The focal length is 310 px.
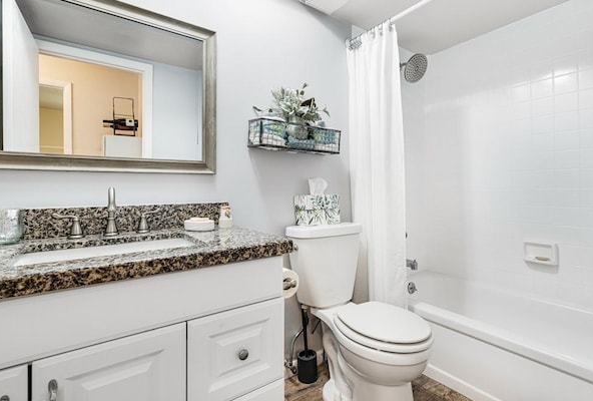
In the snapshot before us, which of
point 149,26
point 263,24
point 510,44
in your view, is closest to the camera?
point 149,26

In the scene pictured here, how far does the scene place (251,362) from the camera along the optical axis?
0.94m

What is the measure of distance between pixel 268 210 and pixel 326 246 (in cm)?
36

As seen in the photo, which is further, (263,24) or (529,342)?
(263,24)

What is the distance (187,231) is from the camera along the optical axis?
4.17ft

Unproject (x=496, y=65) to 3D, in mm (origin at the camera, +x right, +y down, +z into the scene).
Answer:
(1411, -951, 2147)

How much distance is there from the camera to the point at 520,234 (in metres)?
2.01

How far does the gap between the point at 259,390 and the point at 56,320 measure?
0.61 metres

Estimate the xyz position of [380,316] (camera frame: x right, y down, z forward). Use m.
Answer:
(0.37, 0.51, 1.35)

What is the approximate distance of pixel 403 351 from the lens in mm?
1129

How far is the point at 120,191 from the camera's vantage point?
1236 millimetres

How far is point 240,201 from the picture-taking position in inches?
61.1

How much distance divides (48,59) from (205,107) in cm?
58

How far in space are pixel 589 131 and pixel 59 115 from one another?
103 inches

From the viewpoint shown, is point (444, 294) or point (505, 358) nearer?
point (505, 358)

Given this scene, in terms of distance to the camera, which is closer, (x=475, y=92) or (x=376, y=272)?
(x=376, y=272)

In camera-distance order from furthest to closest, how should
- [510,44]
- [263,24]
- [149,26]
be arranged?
[510,44], [263,24], [149,26]

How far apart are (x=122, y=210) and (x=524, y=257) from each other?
92.0 inches

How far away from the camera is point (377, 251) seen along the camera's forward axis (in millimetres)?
1753

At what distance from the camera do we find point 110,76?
1.24 meters

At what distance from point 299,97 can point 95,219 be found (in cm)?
107

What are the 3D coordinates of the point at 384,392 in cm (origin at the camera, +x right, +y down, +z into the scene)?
(36, 79, 126)

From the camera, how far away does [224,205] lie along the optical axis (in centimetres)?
145
